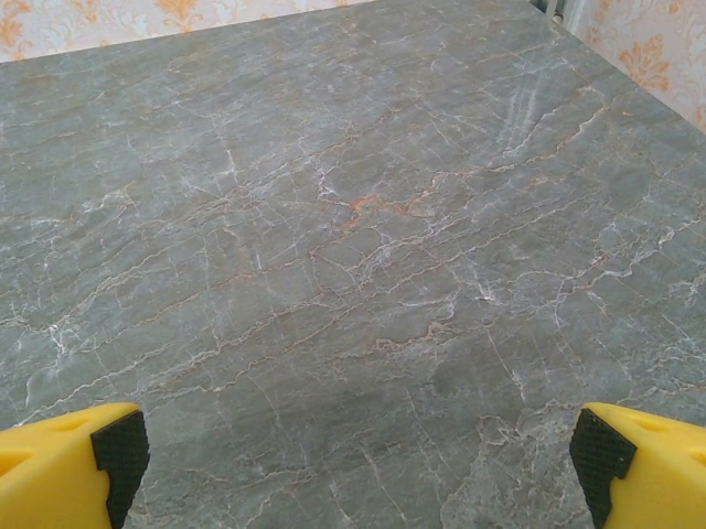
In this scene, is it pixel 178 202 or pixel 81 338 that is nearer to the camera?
pixel 81 338

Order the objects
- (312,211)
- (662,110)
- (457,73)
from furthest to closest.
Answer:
1. (457,73)
2. (662,110)
3. (312,211)

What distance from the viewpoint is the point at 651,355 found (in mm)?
166

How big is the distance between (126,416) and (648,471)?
9.6cm

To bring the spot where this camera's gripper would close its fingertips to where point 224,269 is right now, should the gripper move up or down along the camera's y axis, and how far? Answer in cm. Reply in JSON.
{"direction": "up", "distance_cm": 3.1}

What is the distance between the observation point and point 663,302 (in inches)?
7.12

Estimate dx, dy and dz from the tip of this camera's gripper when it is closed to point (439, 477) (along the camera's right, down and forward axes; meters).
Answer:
(0.027, 0.038, 0.051)

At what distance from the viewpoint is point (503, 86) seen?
0.966 feet

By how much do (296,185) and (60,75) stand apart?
251 millimetres

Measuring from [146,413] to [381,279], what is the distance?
11.0 cm

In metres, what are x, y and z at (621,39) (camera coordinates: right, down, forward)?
(0.223, -0.188, 0.361)

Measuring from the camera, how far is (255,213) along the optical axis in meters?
0.230

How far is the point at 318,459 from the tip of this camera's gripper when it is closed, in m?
0.068

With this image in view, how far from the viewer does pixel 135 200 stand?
24.2 centimetres

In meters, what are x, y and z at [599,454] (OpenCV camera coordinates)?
(0.048, 0.038, 0.084)

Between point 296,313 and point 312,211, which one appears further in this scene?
point 312,211

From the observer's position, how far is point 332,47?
345mm

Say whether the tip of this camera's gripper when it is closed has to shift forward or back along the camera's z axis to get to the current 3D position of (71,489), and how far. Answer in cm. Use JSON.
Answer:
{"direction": "back", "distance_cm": 2.3}

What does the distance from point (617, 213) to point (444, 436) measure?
14.6 centimetres

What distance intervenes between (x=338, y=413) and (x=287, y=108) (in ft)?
0.694

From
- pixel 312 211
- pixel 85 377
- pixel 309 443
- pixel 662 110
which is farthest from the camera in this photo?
pixel 662 110

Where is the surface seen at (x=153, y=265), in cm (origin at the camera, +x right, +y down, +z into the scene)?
(-10.0, 0.2, 21.0)

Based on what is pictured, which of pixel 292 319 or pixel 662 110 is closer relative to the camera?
pixel 292 319

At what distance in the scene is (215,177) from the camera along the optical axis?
0.819 feet

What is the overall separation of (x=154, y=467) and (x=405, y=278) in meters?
0.123

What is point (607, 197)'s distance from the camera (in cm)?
22.2

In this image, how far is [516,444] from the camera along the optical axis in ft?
0.489
